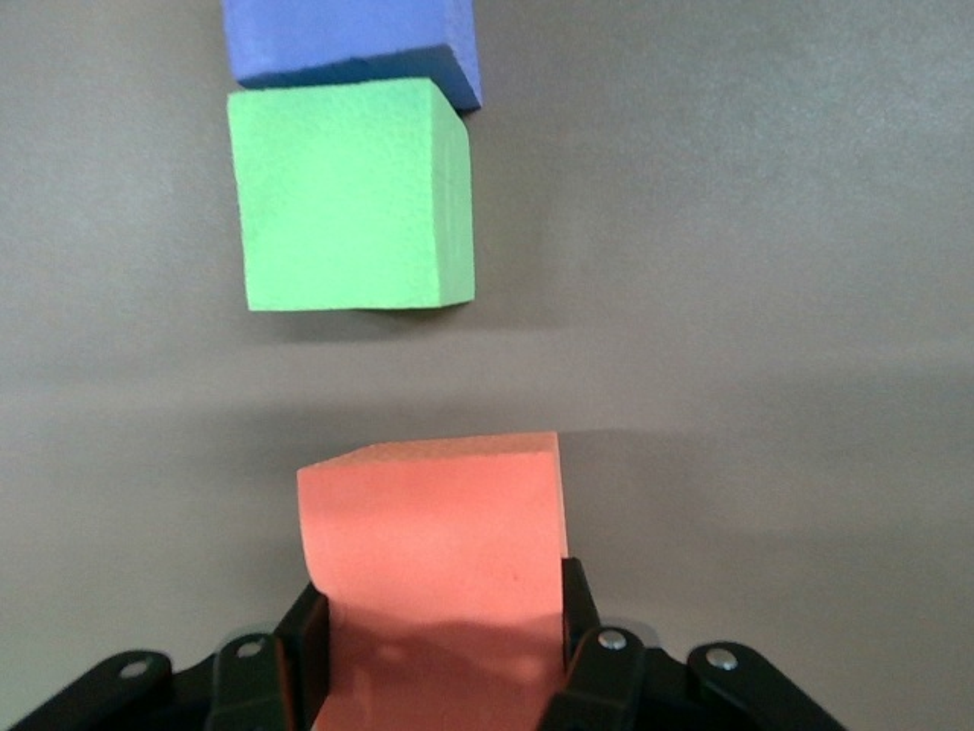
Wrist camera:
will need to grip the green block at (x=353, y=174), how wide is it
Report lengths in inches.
Approx. 2.8 inches.
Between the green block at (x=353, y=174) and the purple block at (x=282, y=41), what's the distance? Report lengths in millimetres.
Approx. 38 millimetres.
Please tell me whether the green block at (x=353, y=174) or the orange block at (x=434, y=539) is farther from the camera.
The green block.
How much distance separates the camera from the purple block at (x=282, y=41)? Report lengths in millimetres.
Approx. 151 millimetres.
